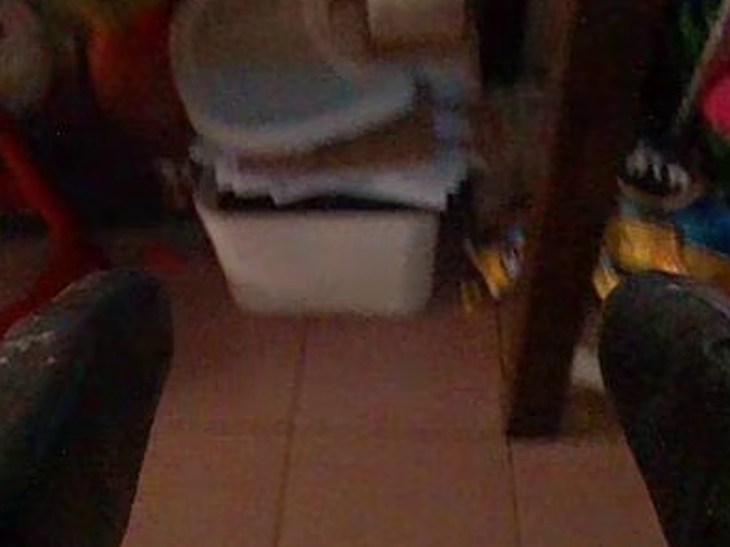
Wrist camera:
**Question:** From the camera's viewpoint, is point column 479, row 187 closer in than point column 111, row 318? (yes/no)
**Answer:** no

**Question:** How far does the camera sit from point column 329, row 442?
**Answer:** 38.2 inches

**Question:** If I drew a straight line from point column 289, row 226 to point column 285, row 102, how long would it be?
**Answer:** 6.3 inches

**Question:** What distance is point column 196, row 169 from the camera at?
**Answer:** 39.7 inches

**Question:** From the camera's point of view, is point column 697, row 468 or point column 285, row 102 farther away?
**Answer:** point column 285, row 102

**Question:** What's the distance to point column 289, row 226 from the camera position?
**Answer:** 39.3 inches

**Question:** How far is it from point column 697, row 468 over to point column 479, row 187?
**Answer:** 37.5 inches

